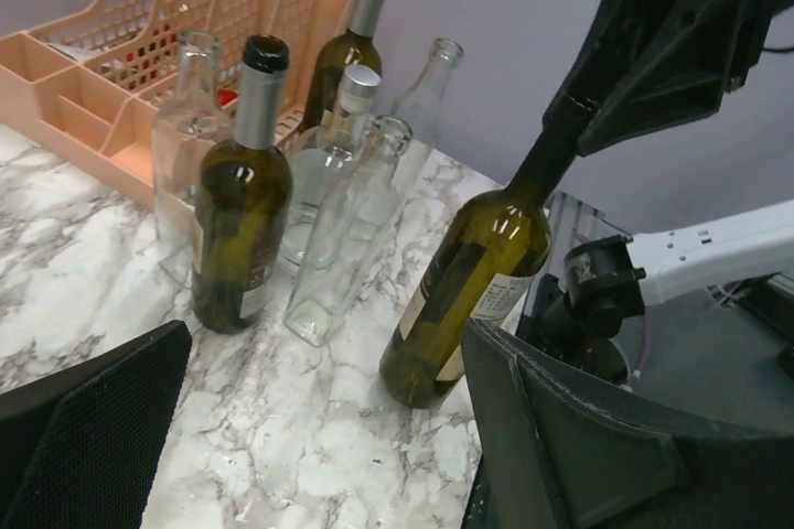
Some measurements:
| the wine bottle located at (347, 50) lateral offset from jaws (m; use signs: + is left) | -0.011 |
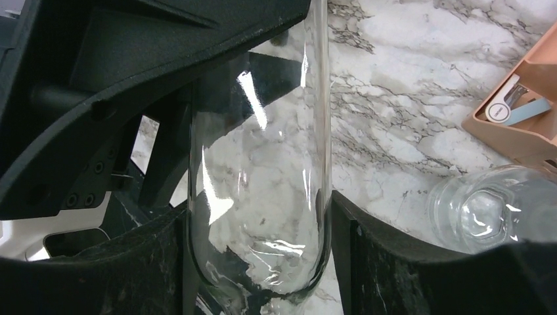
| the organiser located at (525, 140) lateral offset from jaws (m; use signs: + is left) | -0.251 |
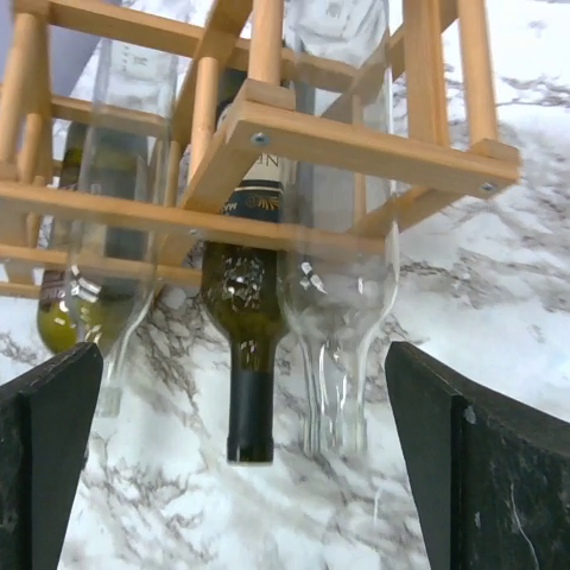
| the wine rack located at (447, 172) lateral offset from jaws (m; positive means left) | -0.082 |
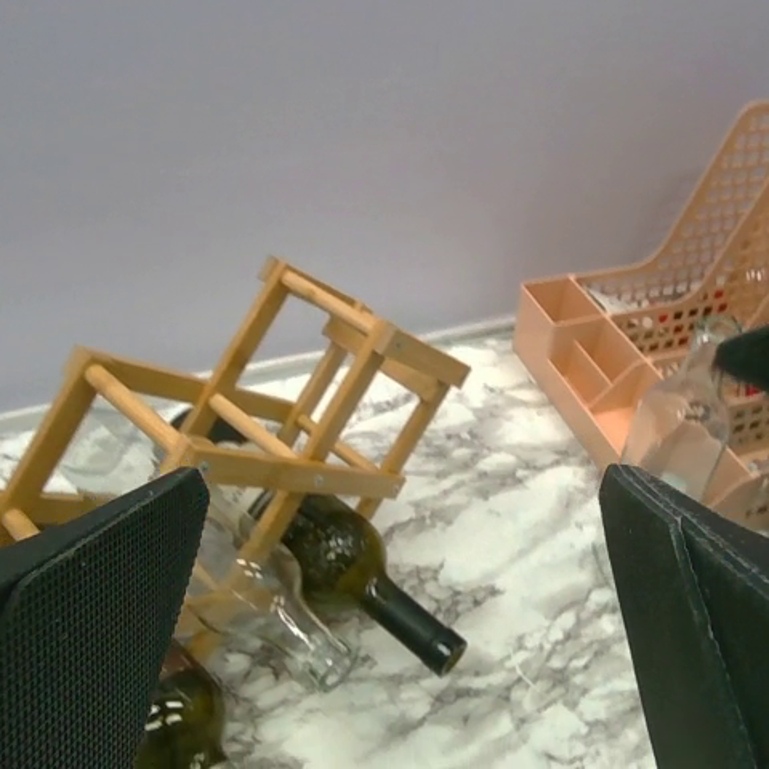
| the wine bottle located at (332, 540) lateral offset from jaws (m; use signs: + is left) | 0.063 |
